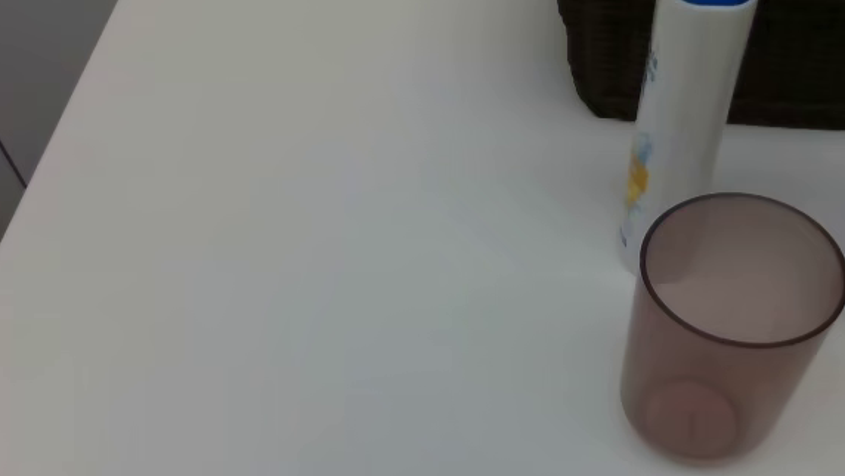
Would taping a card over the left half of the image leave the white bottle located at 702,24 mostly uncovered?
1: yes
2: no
1
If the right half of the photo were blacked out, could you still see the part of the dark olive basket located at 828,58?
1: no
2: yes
1
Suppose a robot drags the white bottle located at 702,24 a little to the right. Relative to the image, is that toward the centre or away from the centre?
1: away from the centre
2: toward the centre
1
